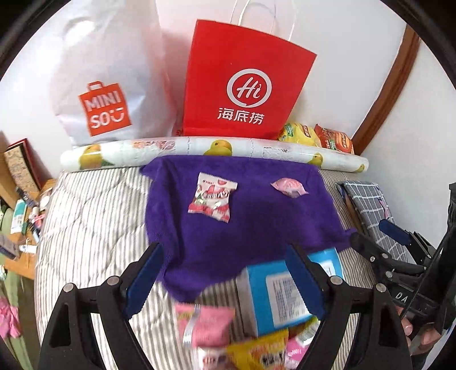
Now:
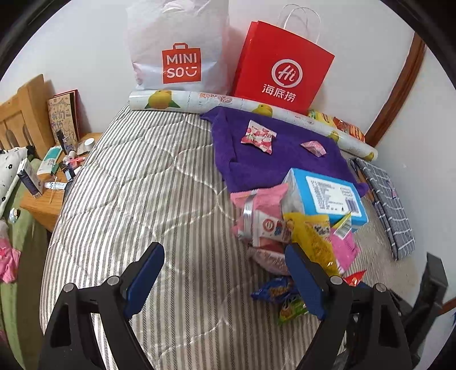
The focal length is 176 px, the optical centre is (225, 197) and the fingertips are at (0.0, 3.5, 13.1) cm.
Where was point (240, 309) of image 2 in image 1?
out of view
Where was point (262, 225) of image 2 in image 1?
[201, 361]
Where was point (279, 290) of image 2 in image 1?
out of view
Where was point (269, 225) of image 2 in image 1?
[209, 360]
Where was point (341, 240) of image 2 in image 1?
[302, 348]
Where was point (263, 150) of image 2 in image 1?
[217, 219]
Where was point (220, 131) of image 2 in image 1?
[156, 211]
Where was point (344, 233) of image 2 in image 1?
[307, 339]
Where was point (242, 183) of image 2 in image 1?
[189, 287]
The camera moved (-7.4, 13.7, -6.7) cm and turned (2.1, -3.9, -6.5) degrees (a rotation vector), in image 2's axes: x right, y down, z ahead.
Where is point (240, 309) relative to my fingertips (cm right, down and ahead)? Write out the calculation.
Same point in image 1: out of view, so can't triangulate
Estimated depth: about 17.3 cm
Right of the camera: about 1.8 cm
Down from the camera: about 13.0 cm
From the fingertips = (right, down, depth) - fingertips = (1.8, 13.0, 17.3) - (0.0, 3.5, 13.1) = (1.8, 9.5, 4.2) cm
Between the fingers? no
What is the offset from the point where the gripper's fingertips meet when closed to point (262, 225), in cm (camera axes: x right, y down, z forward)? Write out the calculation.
Same point in image 1: (201, 361)
Lens distortion: too large to triangulate
Estimated depth: about 18.2 cm
Right of the camera = (x - centre x) * depth / focal length = (262 - 225) * 18.2 / 176 = 3.8 cm
Down from the camera = (y - centre y) * depth / focal length = (225 - 197) * 18.2 / 176 = 2.9 cm
From the fingertips = (right, down, depth) - fingertips = (3.8, 2.9, 18.2) - (0.0, 3.5, 13.1) = (3.8, -0.6, 5.1) cm
Between the fingers? no
